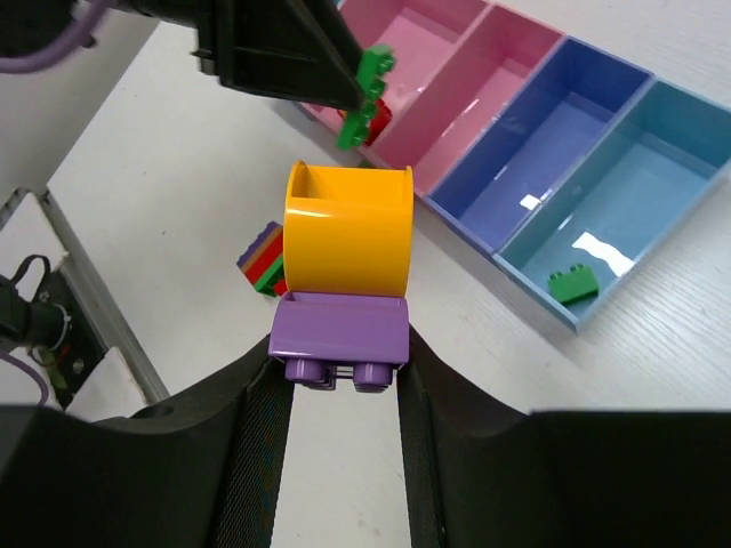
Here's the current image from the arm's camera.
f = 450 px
Find the distance between the purple brick at pixel (339, 331) and the camera. A rough figure will do. 0.10 m
Let me know the depth of the spot at pixel (667, 258). A rough figure will do. 0.34 m
Camera-to-small green brick at pixel (571, 284) range? A rough figure will do. 0.33 m
Depth estimate for the spot at pixel (585, 305), please. A rough figure will do. 0.34 m
